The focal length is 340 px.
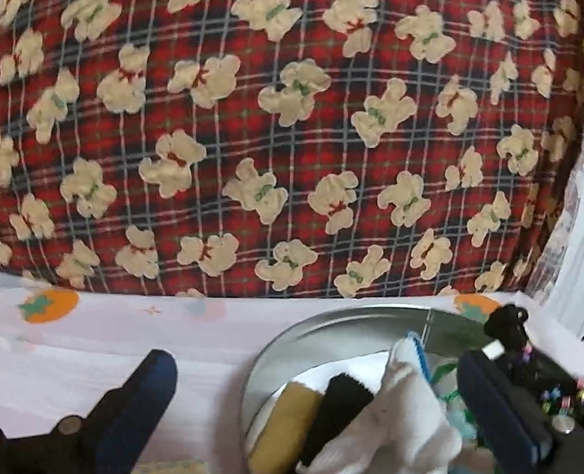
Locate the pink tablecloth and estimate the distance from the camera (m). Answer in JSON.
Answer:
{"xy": [49, 359], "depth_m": 0.266}

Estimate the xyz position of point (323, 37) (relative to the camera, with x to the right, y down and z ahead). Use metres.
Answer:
(0.029, -0.208, 0.306)

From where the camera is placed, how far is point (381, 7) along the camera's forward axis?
11.77 inches

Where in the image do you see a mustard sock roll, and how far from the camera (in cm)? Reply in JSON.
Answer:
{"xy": [283, 430], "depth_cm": 17.0}

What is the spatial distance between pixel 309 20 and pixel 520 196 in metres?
0.38

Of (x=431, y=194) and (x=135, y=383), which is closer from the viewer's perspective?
(x=135, y=383)

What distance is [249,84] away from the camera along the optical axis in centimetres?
31.9

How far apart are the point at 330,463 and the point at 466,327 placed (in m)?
0.24

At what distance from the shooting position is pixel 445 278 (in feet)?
1.53

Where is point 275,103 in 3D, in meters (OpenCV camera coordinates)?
(-0.019, -0.138, 0.330)

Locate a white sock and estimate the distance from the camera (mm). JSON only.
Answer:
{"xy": [397, 453], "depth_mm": 111}

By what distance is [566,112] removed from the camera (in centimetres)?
36.2

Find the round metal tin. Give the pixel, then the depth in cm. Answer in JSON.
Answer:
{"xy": [325, 321], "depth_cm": 29.1}

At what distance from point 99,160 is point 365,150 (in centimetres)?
30.0

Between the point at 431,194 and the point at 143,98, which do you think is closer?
the point at 143,98

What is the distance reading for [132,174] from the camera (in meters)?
0.34

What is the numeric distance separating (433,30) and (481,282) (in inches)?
14.99

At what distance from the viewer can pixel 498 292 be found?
47.9cm

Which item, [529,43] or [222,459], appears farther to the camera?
[529,43]

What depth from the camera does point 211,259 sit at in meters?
0.40

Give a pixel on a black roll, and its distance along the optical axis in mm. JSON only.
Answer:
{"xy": [335, 409], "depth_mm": 179}

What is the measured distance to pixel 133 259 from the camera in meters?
0.38
